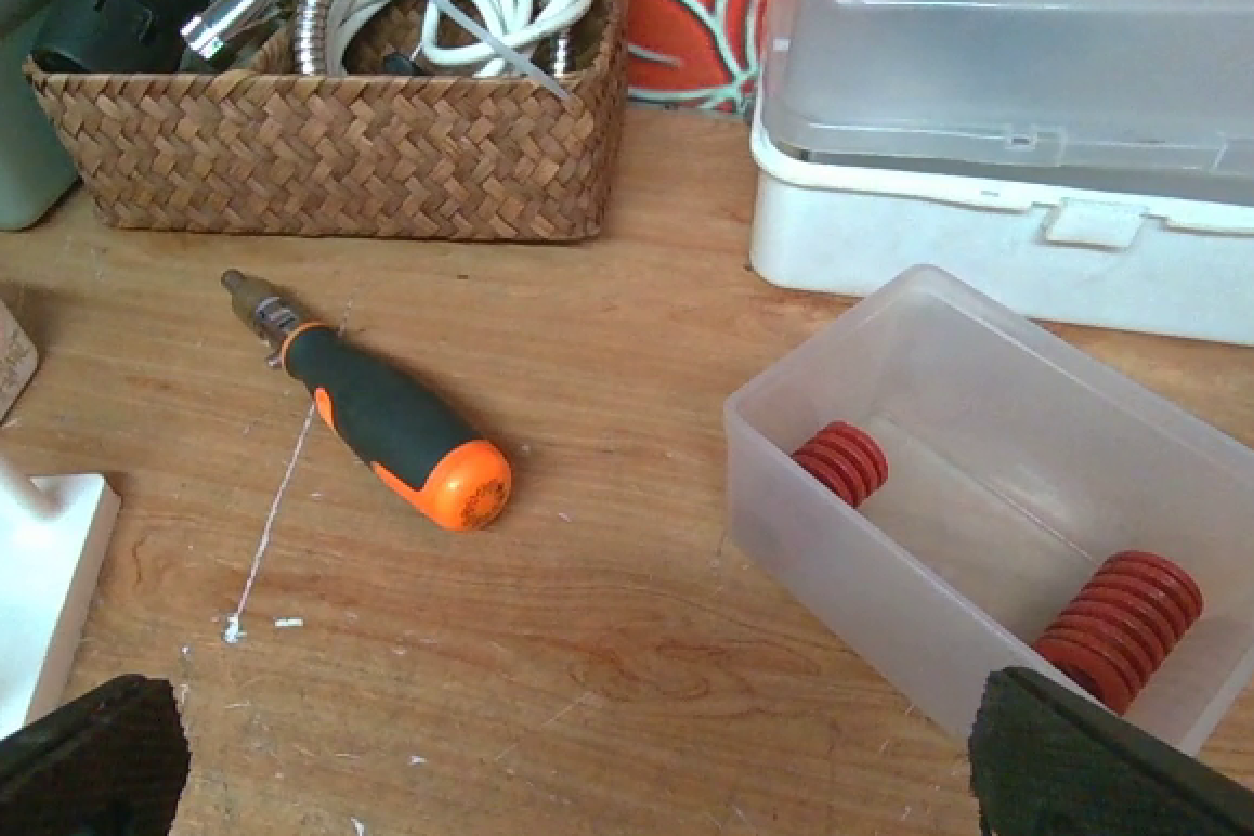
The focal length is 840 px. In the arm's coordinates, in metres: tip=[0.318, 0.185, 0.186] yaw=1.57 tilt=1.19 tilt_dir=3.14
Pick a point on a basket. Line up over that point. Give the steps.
Basket: at (260, 150)
Where the gripper would land: below the image
Offset right in the image ≈ -0.145 m
Offset up in the image ≈ 0.303 m
Image right, in the arm's axes = (cos(yaw), sin(yaw)) = (cos(1.57), sin(1.57)) = (0.001, 1.000)
Image up, in the arm's axes = (-sin(yaw), cos(yaw)) = (-1.000, 0.001)
Move = offset right × image right + offset up × image up = -0.145 × (0.001, 1.000) + 0.303 × (-1.000, 0.001) = (-0.303, -0.145) m
New position = tip + move = (0.318, 0.185) + (-0.303, -0.145) = (0.015, 0.040) m
Distance to move = √((-0.303)² + (-0.145)²) = 0.336 m
Lined up to begin with (within 0.02 m)? 0.336 ≥ 0.02, so no
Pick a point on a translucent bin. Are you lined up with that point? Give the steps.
Translucent bin: at (1040, 464)
Where the gripper would land: below the image
Offset right in the image ≈ 0.165 m
Offset up in the image ≈ 0.150 m
Image right, in the arm's axes = (cos(yaw), sin(yaw)) = (cos(1.57), sin(1.57)) = (0.001, 1.000)
Image up, in the arm's axes = (-sin(yaw), cos(yaw)) = (-1.000, 0.001)
Move = offset right × image right + offset up × image up = 0.165 × (0.001, 1.000) + 0.150 × (-1.000, 0.001) = (-0.150, 0.165) m
New position = tip + move = (0.318, 0.185) + (-0.150, 0.165) = (0.168, 0.350) m
Distance to move = √((-0.150)² + 0.165²) = 0.223 m
Lined up (within 0.02 m)? 0.223 ≥ 0.02, so no
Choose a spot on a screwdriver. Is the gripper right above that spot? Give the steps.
Screwdriver: at (399, 427)
Where the gripper would land: below the image
Offset right in the image ≈ -0.065 m
Offset up in the image ≈ 0.159 m
Image right, in the arm's axes = (cos(yaw), sin(yaw)) = (cos(1.57), sin(1.57)) = (0.001, 1.000)
Image up, in the arm's axes = (-sin(yaw), cos(yaw)) = (-1.000, 0.001)
Move = offset right × image right + offset up × image up = -0.065 × (0.001, 1.000) + 0.159 × (-1.000, 0.001) = (-0.159, -0.065) m
New position = tip + move = (0.318, 0.185) + (-0.159, -0.065) = (0.159, 0.120) m
Distance to move = √((-0.159)² + (-0.065)²) = 0.172 m
Lined up (within 0.02 m)? 0.172 ≥ 0.02, so no
